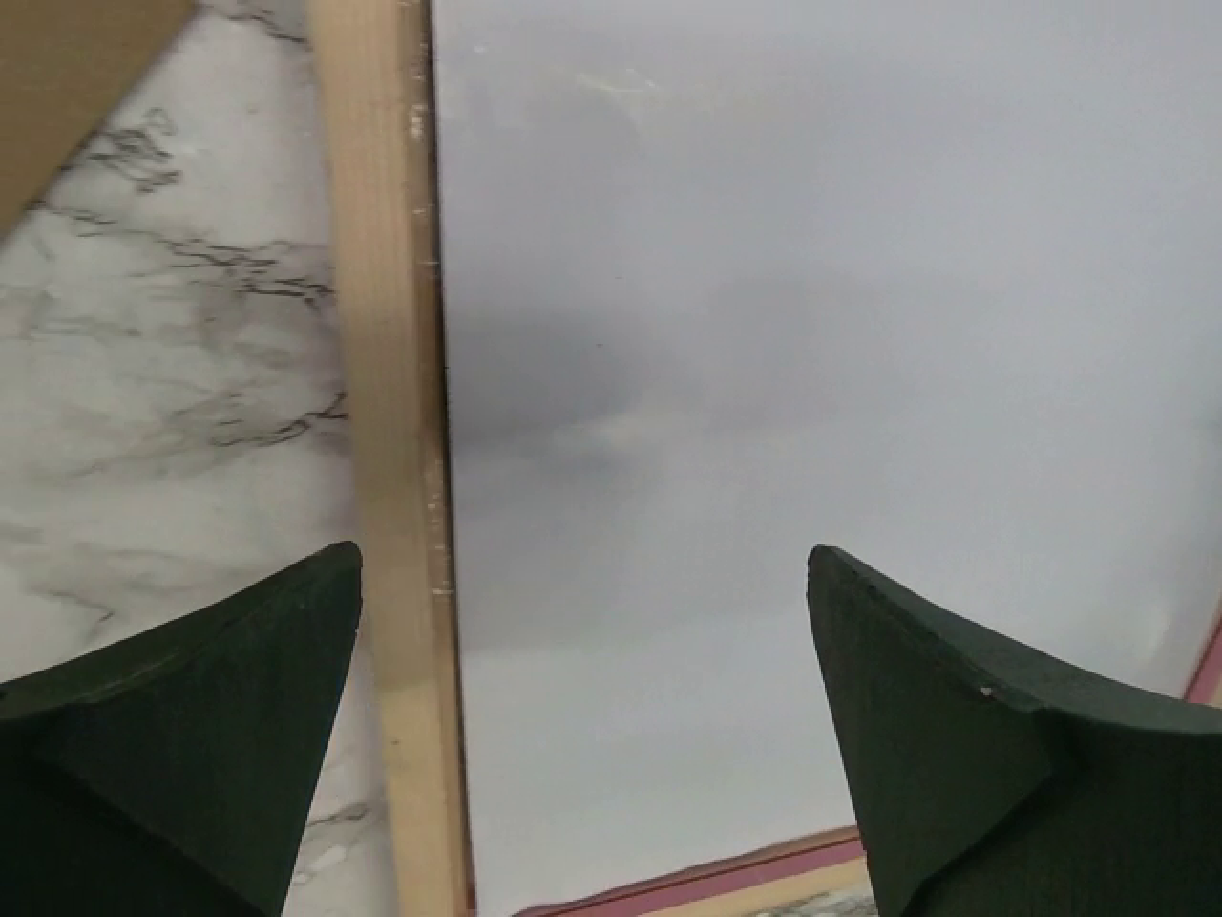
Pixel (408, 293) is two centimetres above the work surface.
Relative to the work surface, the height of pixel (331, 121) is two centimetres.
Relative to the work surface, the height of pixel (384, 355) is two centimetres.
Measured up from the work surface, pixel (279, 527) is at zero centimetres.
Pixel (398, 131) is two centimetres above the work surface.
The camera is seventeen centimetres above the work surface.
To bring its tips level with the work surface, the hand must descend five centimetres.
